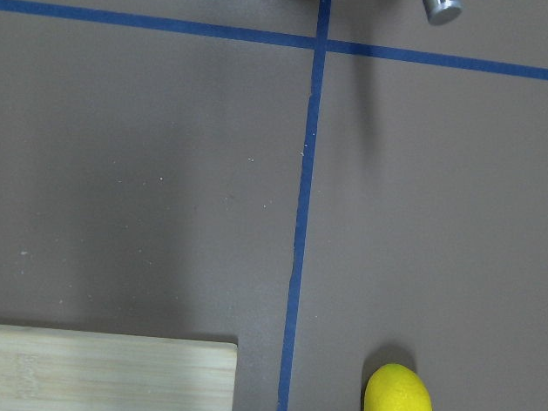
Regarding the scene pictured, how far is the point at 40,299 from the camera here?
0.34 meters

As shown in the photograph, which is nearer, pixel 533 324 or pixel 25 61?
pixel 25 61

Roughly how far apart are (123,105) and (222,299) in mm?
186

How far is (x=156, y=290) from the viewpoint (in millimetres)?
351

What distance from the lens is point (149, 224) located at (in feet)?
1.14

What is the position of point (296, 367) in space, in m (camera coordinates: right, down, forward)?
(0.020, 0.147, 0.364)

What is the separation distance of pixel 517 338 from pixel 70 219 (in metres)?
0.42

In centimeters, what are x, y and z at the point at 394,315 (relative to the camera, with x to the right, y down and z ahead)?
(11.0, 10.0, 36.7)

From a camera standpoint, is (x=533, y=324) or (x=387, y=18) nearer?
(x=387, y=18)

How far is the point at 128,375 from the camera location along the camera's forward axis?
0.34 meters

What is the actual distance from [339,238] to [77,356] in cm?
24.2

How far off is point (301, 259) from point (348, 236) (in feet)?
0.15

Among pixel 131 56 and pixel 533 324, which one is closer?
pixel 131 56

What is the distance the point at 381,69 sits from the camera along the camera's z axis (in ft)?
1.15

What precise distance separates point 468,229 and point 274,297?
0.19 metres

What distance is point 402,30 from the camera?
350 millimetres

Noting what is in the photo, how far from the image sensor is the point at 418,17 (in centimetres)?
35.1

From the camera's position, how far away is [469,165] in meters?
0.36

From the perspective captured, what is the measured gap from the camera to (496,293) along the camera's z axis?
0.37 meters

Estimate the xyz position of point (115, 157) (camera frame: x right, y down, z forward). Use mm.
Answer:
(-134, -41, 341)

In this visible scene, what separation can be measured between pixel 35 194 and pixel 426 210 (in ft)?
1.11
